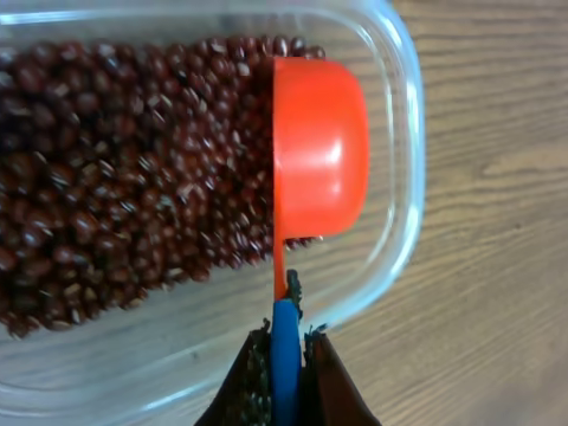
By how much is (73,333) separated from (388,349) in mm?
201

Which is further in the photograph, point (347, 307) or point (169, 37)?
point (347, 307)

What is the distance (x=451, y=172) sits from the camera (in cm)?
26.0

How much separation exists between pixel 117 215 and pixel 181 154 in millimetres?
32

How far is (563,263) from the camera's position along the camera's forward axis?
14.44 inches

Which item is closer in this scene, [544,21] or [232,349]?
[232,349]

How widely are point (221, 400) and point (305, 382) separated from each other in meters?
0.019

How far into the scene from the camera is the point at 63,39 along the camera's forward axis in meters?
0.143

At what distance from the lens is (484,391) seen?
35.2cm

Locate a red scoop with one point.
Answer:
(320, 149)

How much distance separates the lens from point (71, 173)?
0.389 feet

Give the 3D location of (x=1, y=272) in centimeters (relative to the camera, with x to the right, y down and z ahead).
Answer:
(-7.9, 1.7, 11.0)

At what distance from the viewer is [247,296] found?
0.679ft

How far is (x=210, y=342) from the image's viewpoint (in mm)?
203

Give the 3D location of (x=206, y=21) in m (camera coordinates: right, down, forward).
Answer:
(-0.033, -0.082, 0.165)

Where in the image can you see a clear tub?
(406, 178)

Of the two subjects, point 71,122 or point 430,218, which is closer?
point 71,122

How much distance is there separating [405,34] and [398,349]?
0.212 m

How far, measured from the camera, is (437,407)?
0.320 metres
